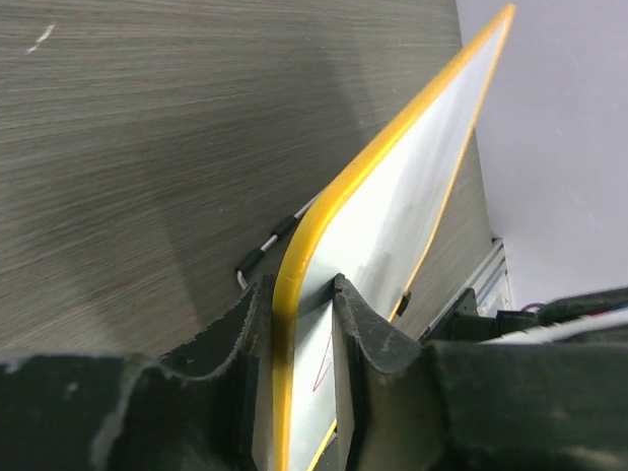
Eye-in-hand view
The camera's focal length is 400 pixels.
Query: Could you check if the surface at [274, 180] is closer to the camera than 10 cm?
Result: No.
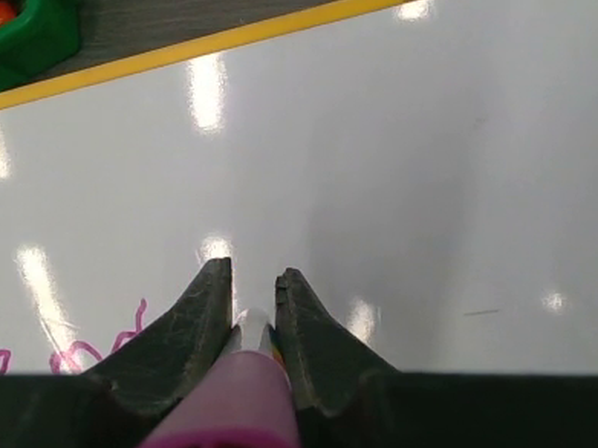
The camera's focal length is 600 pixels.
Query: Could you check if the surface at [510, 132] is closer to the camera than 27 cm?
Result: Yes.
